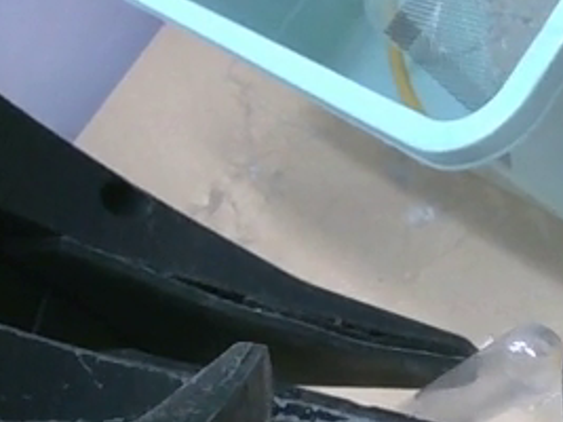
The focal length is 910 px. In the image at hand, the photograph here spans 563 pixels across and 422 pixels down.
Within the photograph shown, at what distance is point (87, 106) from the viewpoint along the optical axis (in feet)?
2.486

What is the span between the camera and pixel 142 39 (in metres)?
0.747

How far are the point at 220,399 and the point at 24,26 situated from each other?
0.635m

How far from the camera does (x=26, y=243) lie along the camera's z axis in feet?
0.588

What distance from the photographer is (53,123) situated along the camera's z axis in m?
0.752

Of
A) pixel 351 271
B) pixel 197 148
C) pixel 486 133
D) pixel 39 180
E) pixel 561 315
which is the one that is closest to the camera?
pixel 39 180

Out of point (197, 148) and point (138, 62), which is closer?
point (197, 148)

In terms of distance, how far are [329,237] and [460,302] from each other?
0.102m

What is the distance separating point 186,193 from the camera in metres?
0.618

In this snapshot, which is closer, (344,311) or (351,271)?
(344,311)

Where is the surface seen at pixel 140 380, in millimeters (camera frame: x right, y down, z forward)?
(-24, 30, 167)

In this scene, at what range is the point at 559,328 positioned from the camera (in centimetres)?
39.2

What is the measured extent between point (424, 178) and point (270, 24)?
0.411ft

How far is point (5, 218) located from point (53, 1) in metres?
0.566

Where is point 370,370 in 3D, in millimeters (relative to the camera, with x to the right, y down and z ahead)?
(19, 33, 190)

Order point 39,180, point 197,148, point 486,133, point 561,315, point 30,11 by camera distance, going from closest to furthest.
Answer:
point 39,180 < point 486,133 < point 561,315 < point 197,148 < point 30,11

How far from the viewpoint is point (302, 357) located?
19.2 cm

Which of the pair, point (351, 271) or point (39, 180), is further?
point (351, 271)

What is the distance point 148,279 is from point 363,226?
12.82 inches

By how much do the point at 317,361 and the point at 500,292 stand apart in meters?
0.248

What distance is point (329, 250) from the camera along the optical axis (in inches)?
19.99

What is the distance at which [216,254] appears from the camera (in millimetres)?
185

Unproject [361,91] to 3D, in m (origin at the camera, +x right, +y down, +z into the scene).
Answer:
(0.029, -0.041, 0.318)
